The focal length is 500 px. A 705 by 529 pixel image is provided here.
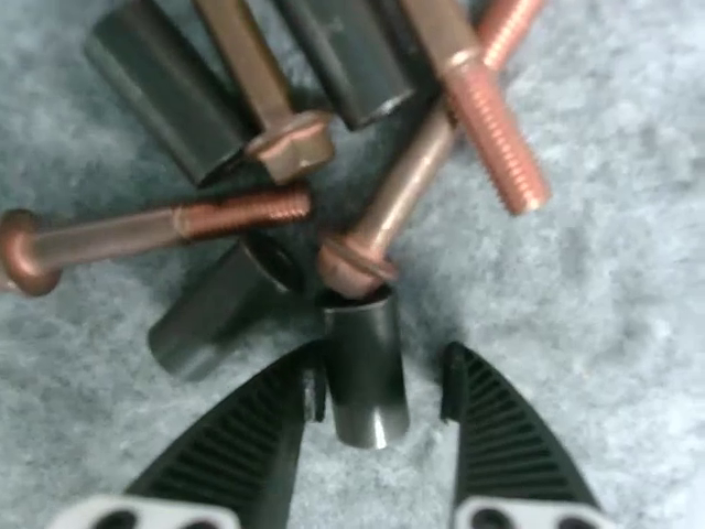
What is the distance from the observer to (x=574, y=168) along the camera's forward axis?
9.9cm

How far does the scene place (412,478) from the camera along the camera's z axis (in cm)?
12.1

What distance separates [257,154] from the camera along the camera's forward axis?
92 millimetres

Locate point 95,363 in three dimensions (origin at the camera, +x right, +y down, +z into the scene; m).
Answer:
(-0.064, 0.023, 0.118)

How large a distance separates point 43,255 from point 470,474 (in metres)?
0.097

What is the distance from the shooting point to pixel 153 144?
0.104 meters

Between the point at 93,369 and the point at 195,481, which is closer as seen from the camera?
the point at 195,481

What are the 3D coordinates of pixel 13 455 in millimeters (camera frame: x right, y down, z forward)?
(-91, 49, 128)

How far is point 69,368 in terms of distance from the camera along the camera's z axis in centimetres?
11.9

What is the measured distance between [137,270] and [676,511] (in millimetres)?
139

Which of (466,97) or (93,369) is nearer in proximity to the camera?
(466,97)

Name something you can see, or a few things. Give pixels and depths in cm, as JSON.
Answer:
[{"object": "bolt", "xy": [397, 211], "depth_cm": 9.7}, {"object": "empty sleeve", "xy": [364, 376], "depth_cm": 10.4}, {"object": "tilted sleeve", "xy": [215, 310], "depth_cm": 10.0}]

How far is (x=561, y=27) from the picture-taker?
9.2cm

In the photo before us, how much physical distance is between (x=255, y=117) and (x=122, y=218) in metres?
0.036

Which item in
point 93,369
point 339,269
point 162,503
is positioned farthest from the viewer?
point 93,369

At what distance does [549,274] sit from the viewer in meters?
0.105

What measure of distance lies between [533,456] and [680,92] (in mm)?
73

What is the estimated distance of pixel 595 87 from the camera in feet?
0.310
